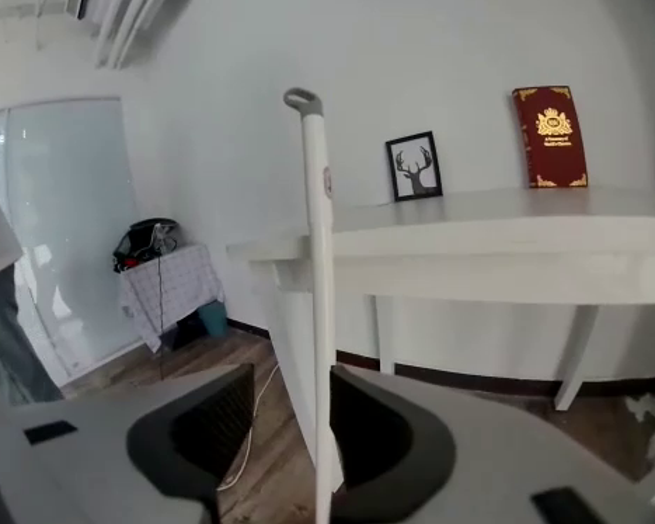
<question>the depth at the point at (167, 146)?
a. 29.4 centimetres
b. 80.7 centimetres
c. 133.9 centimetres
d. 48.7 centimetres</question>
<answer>c. 133.9 centimetres</answer>
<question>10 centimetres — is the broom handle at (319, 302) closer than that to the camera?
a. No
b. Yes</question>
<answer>a. No</answer>
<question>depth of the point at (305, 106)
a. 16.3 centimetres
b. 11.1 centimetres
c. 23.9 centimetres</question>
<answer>a. 16.3 centimetres</answer>
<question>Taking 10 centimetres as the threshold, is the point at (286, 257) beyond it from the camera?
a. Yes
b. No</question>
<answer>a. Yes</answer>
